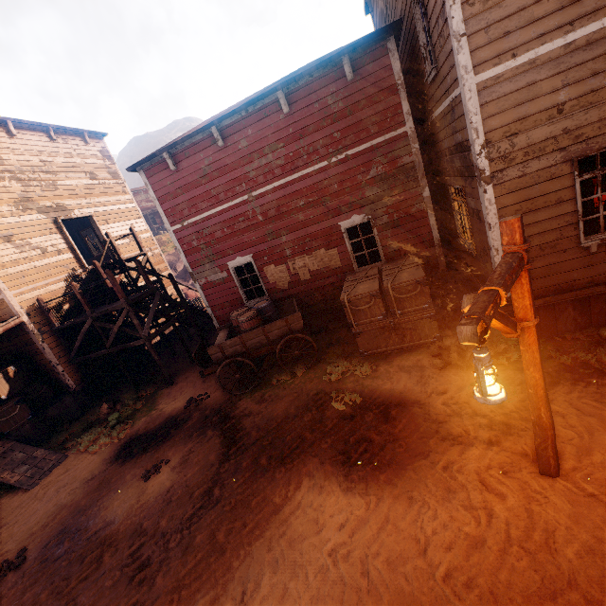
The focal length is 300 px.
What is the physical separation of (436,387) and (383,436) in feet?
5.09

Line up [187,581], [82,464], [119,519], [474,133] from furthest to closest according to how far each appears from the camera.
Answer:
[82,464], [119,519], [474,133], [187,581]

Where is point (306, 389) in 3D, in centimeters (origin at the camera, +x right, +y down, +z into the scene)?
(8, 220, 770)

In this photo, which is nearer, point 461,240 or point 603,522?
point 603,522

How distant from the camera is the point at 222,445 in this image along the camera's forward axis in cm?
686

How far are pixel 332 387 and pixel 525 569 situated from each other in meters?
4.54

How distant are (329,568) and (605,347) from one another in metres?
5.85

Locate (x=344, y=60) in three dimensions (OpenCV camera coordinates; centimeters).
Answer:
(100, -589, 735)

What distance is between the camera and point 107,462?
7.93 m

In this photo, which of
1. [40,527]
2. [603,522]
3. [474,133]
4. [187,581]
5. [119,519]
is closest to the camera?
[603,522]

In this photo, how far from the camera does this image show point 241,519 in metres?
4.95

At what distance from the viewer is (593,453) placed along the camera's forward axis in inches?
155

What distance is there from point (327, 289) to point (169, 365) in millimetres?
7975

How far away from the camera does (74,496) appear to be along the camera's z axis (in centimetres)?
709

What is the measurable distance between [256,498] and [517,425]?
4405mm

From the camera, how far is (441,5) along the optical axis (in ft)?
16.0

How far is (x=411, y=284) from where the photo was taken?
714cm

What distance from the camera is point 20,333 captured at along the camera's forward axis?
1094 centimetres

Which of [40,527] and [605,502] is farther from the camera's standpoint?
[40,527]

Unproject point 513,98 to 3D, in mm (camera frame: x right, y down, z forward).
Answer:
(3352, -3261, 4820)

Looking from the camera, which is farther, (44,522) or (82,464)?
(82,464)

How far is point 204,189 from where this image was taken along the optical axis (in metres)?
9.47

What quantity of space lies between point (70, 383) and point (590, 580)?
14.4 metres
